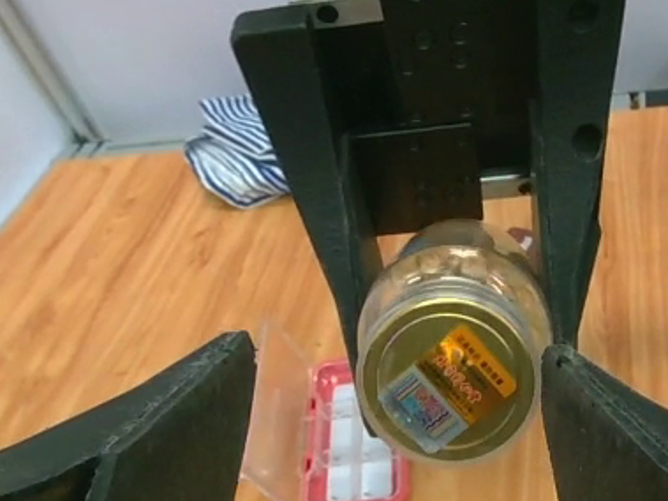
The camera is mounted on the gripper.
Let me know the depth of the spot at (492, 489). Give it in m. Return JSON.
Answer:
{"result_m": 0.394}
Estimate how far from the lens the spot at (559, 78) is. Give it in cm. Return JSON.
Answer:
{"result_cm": 17.2}
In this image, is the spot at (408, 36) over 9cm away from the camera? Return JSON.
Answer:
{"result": true}
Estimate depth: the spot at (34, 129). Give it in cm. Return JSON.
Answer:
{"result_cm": 87.5}
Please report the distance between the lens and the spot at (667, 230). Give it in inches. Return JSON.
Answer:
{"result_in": 19.5}
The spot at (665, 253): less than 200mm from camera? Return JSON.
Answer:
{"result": false}
